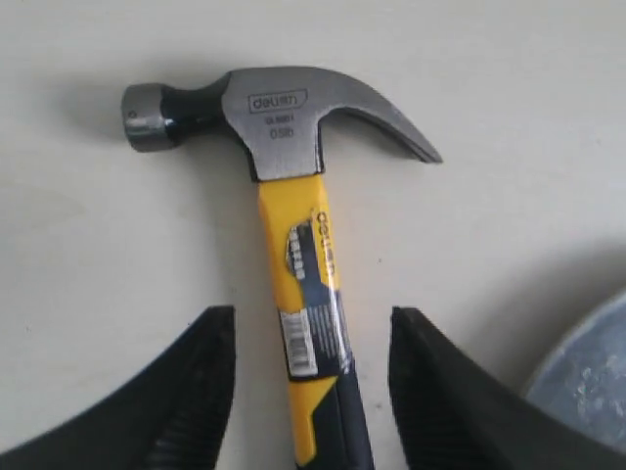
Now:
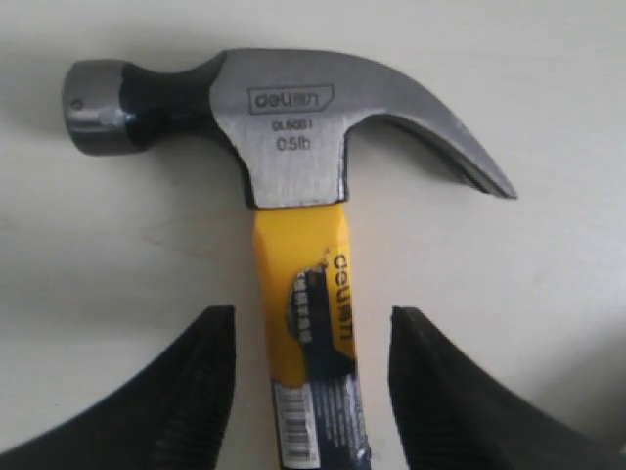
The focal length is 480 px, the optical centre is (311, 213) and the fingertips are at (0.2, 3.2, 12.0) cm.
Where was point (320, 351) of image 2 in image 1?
[311, 285]
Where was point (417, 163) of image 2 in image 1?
[373, 143]
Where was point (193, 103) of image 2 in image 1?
[210, 109]
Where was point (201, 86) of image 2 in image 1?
[215, 97]
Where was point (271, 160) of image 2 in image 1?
[267, 145]
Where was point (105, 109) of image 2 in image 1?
[151, 117]
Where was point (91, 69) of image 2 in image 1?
[139, 89]
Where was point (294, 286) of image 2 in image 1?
[290, 237]
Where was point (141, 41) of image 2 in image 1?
[170, 69]
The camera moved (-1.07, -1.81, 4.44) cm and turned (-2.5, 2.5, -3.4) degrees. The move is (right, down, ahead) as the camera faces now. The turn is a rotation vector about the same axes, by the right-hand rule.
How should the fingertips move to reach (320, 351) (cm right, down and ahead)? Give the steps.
Match in image 1: (311, 285)
Lens distortion: small
Without the rotation = (311, 285) rotated by (2.5, -2.5, 3.4) degrees = (286, 263)
Parallax in y = 263 - 351 = -88 px
Pixels from centre = 263 - 213 = 50 px
Depth = (focal length * move down - pixels from centre * move ahead) / parallax = (480 * (-1.81) - 50 * 4.44) / (-88) = (-868.8 - 222) / (-88) = -1090.8 / (-88) = 12.4 cm
Right of the camera = (x - centre x) * depth / focal length = (320 - 311) * 12.4 / 480 = 0.2 cm
Down from the camera = (y - centre y) * depth / focal length = (351 - 213) * 12.4 / 480 = 3.6 cm
Offset = (right, down, depth) - fingertips = (0.2, 3.6, 12.4) - (0.2, 3.2, 12.0) = (0.0, 0.4, 0.4) cm
Between the fingers? yes
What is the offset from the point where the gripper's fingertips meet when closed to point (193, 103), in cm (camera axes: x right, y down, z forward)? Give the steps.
Match in image 1: (210, 109)
Lens distortion: small
Without the rotation = (210, 109) rotated by (2.5, -2.5, 3.4) degrees = (194, 79)
Parallax in y = 79 - 103 = -24 px
Pixels from centre = 79 - 213 = -134 px
Depth = (focal length * move down - pixels from centre * move ahead) / parallax = (480 * (-1.81) - (-134) * 4.44) / (-24) = (-868.8 - (-594.96)) / (-24) = -273.84 / (-24) = 11.4 cm
Right of the camera = (x - centre x) * depth / focal length = (193 - 311) * 11.4 / 480 = -2.8 cm
Down from the camera = (y - centre y) * depth / focal length = (103 - 213) * 11.4 / 480 = -2.6 cm
Offset = (right, down, depth) - fingertips = (-2.8, -2.6, 11.4) - (0.2, 3.2, 12.0) = (-3.0, -5.8, -0.6) cm
Between the fingers? no
